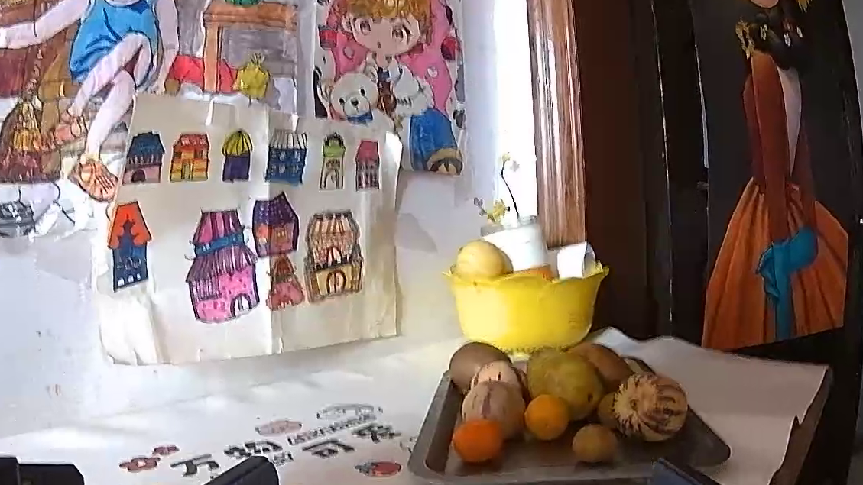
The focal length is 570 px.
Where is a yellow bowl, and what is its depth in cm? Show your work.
Position in the image: (517, 312)
Edge pixels: (457, 313), (594, 306)
Apparent span = √((594 − 457)² + (313 − 306)²) = 137 px
Actual span ≈ 16.6 cm
Depth = focal length × actual span / apparent span = 570 × 16.6 / 137 = 69.1 cm
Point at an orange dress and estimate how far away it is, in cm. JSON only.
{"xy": [777, 202], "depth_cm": 106.1}
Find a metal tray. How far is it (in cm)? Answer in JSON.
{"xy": [433, 451], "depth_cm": 37.4}
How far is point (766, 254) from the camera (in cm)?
106.1
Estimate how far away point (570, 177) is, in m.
0.777
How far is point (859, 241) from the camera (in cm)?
123.8
